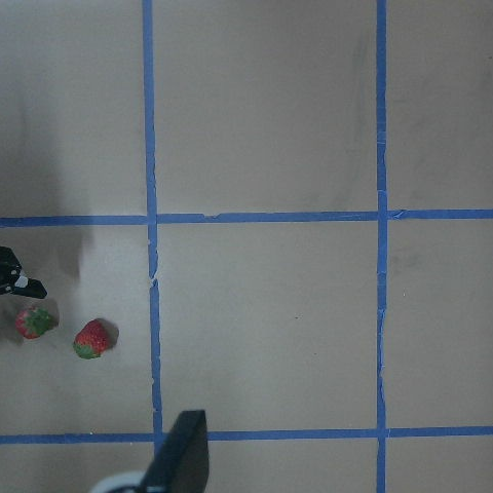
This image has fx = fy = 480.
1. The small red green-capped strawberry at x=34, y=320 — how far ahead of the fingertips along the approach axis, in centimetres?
31.7
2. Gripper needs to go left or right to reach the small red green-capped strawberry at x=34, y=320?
left
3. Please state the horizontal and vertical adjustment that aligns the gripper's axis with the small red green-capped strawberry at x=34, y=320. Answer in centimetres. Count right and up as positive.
[-29.9, -5.0]
